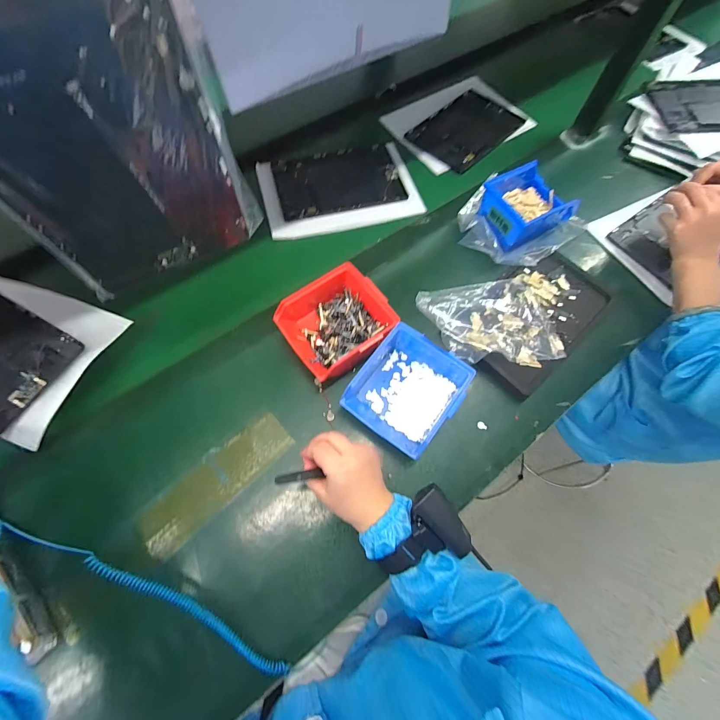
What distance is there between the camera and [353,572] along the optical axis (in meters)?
0.396

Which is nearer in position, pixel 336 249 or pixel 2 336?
pixel 2 336

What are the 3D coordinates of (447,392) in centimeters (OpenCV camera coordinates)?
(12.2, 4.5, 48.0)

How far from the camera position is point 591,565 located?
92.8 cm

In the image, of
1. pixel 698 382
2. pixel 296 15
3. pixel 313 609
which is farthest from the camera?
pixel 296 15

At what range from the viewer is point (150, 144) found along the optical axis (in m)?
0.262

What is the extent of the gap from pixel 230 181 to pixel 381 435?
0.323 metres

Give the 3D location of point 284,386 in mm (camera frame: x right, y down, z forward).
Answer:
(-106, 37, 476)

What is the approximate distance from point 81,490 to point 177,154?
40.9 centimetres

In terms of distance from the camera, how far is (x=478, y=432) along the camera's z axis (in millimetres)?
466

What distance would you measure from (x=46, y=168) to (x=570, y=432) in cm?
96.0

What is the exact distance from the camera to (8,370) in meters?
0.409

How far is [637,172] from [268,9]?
2.332 ft

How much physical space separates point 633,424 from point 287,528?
63.4 cm

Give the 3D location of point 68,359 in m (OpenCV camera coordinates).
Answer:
(-0.364, 0.000, 0.426)

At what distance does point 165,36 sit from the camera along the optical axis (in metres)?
0.213

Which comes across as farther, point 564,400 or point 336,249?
point 336,249

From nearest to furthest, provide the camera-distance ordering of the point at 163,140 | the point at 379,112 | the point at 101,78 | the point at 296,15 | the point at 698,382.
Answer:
1. the point at 101,78
2. the point at 163,140
3. the point at 698,382
4. the point at 296,15
5. the point at 379,112

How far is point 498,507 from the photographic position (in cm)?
106.5

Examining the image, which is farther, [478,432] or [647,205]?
[647,205]

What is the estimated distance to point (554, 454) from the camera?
108.0 centimetres

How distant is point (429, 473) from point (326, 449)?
0.148 m

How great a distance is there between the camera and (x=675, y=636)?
80.7 cm
